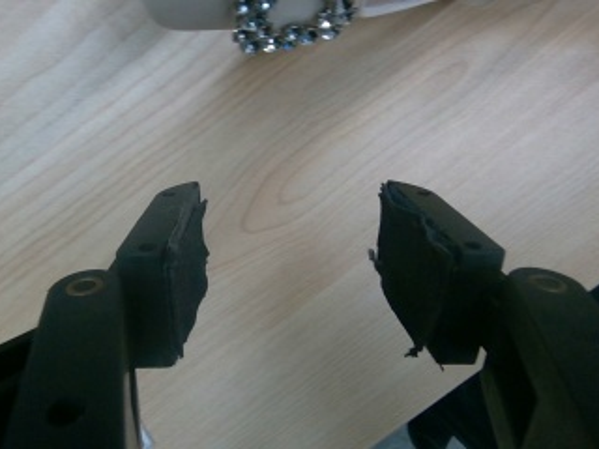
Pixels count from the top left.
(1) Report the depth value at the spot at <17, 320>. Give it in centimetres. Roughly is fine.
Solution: 19 centimetres
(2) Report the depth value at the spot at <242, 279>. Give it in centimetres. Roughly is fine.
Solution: 20 centimetres
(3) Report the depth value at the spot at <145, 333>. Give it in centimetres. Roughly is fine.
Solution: 8 centimetres
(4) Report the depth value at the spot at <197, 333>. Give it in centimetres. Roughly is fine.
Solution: 20 centimetres
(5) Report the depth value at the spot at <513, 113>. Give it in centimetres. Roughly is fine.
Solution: 20 centimetres
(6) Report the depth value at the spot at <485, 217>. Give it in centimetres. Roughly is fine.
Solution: 21 centimetres
